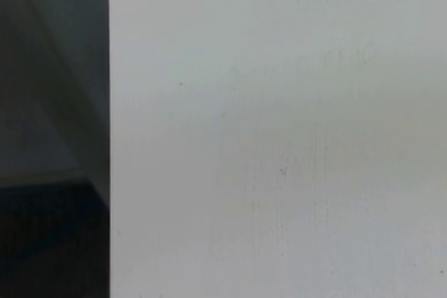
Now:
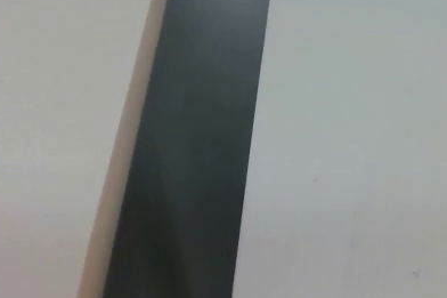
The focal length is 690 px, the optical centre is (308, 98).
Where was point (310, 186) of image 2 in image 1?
[180, 85]
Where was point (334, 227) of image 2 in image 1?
[207, 127]
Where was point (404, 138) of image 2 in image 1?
[270, 20]
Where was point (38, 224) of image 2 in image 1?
out of view
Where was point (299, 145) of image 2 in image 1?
[165, 40]
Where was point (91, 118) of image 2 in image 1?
out of view
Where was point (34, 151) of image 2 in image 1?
out of view
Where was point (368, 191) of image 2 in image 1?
[238, 84]
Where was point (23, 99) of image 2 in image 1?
out of view
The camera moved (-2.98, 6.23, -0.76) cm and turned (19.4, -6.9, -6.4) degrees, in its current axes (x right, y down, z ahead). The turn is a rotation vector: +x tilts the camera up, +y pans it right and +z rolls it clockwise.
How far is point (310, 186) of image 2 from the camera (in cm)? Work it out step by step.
In image 1: (180, 85)
Lens distortion: small
With the camera's turn undone = (180, 85) rotated by (-19.4, 6.9, 6.4) degrees = (250, 314)
Shift in y = 314 - 186 = 128 px
Pixels from centre = 314 - 98 = 216 px
Depth = (focal length * move down - pixels from centre * move ahead) / shift = (690 * 6.23 - 216 * (-0.76)) / 128 = (4298.7 - (-164.16)) / 128 = 4462.86 / 128 = 34.9 cm
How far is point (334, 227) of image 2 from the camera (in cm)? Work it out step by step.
In image 1: (207, 127)
Lens distortion: small
With the camera's turn undone = (207, 127) rotated by (-19.4, 6.9, 6.4) degrees = (271, 364)
Shift in y = 364 - 227 = 137 px
Pixels from centre = 364 - 98 = 266 px
Depth = (focal length * move down - pixels from centre * move ahead) / shift = (690 * 6.23 - 266 * (-0.76)) / 137 = (4298.7 - (-202.16)) / 137 = 4500.86 / 137 = 32.9 cm
